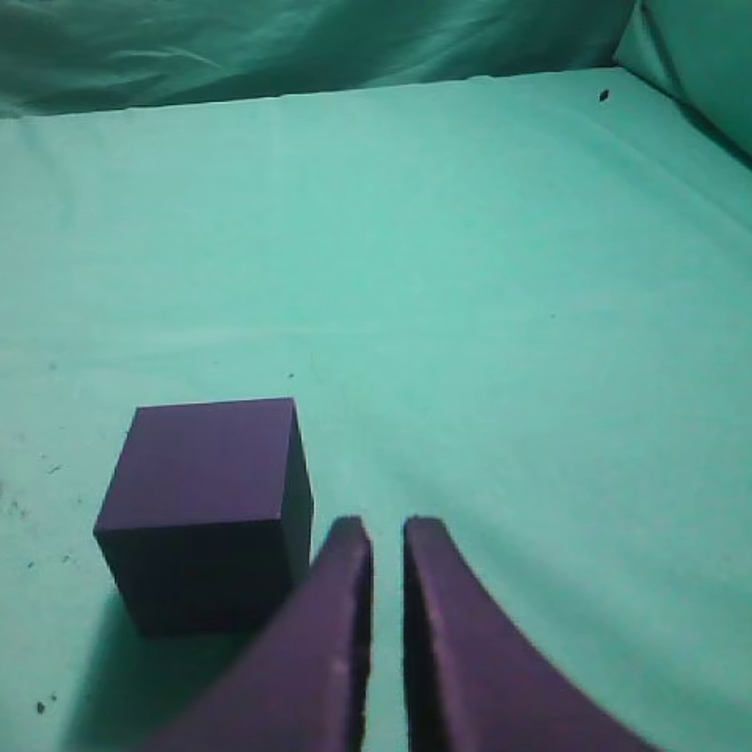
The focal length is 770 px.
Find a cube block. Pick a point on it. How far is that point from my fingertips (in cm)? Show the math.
Where the fingertips would meet: pixel (379, 510), depth ≈ 12.1 cm
Cube block: pixel (208, 506), depth ≈ 23.2 cm
Forward = object depth - fingertip depth = 23.2 - 12.1 = 11.1 cm
Right of the fingertips ≈ -5.3 cm
Down from the fingertips ≈ 2.2 cm
Straight-line distance = √(forward² + right² + down²) = √(11.1² + (-5.3)² + 2.2²) = 12.5 cm
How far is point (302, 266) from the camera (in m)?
0.45
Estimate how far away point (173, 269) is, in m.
0.45
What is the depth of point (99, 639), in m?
0.26
